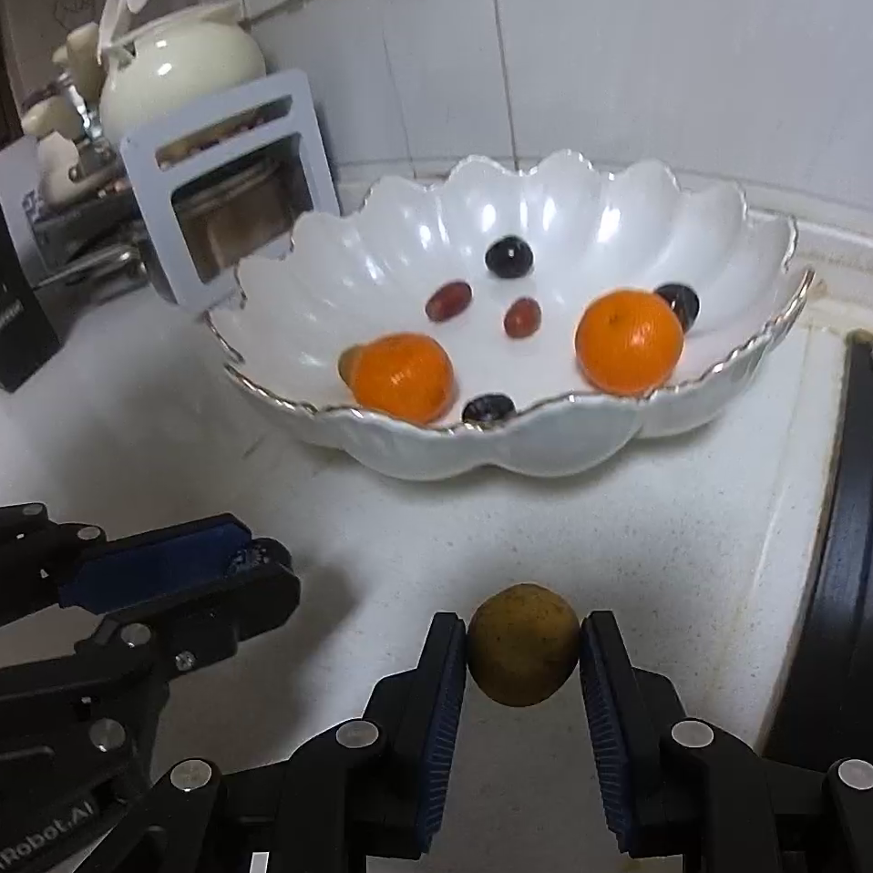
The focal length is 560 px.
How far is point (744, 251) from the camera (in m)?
0.27
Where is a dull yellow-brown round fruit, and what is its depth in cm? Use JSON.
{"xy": [524, 657], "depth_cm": 11.4}
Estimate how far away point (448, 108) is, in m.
0.38
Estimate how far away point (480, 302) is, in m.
0.32
